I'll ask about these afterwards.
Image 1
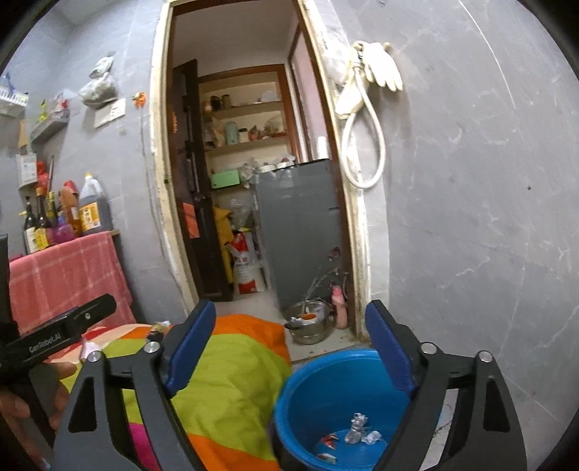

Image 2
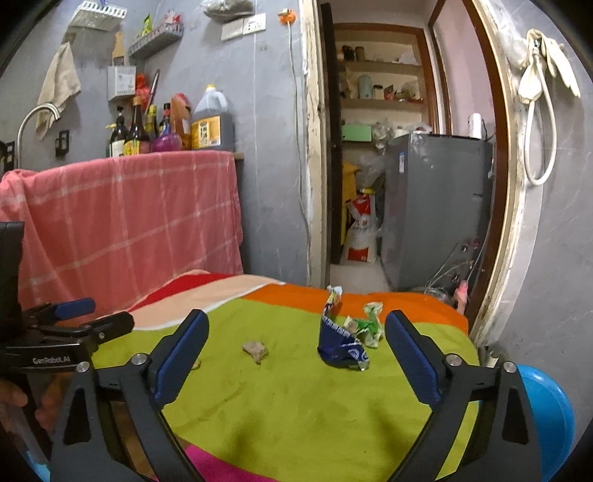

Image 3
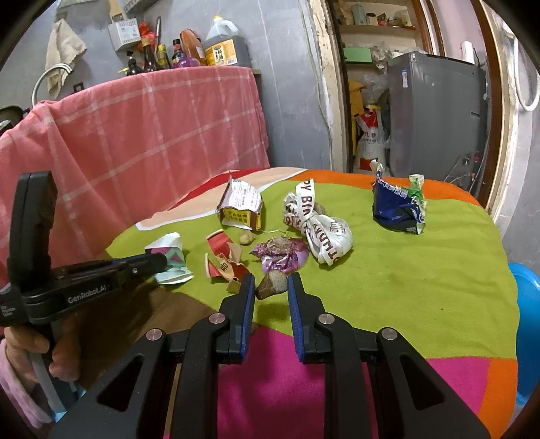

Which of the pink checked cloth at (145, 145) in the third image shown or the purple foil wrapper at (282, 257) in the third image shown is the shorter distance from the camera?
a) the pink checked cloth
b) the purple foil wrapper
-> b) the purple foil wrapper
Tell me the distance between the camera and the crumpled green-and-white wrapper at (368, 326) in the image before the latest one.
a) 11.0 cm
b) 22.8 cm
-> b) 22.8 cm
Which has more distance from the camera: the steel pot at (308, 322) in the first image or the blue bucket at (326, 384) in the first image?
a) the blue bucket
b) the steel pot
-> b) the steel pot
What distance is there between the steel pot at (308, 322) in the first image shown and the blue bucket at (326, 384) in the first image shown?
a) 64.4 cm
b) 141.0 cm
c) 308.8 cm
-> a) 64.4 cm
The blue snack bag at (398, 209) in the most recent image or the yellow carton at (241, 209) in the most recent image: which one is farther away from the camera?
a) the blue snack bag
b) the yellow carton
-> b) the yellow carton
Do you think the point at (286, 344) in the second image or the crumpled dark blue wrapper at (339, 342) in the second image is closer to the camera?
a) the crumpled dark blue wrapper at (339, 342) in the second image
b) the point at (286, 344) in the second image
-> a) the crumpled dark blue wrapper at (339, 342) in the second image
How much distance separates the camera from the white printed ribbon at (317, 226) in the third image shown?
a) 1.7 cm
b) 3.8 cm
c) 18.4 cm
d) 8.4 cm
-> c) 18.4 cm
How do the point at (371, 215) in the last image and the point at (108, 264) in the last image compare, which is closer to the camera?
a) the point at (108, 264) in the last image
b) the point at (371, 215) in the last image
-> a) the point at (108, 264) in the last image
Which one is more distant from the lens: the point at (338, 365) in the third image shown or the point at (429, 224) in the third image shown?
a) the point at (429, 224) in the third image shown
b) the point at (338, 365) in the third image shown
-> a) the point at (429, 224) in the third image shown
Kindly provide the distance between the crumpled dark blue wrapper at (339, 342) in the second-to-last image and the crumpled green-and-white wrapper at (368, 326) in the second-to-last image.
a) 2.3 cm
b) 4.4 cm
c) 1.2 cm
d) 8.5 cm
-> b) 4.4 cm
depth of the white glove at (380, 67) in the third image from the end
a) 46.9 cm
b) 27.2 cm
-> a) 46.9 cm
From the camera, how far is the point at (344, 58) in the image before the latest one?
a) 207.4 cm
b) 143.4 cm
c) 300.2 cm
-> b) 143.4 cm
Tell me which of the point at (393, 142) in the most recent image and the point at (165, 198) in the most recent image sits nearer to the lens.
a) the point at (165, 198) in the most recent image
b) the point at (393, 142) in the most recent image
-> a) the point at (165, 198) in the most recent image
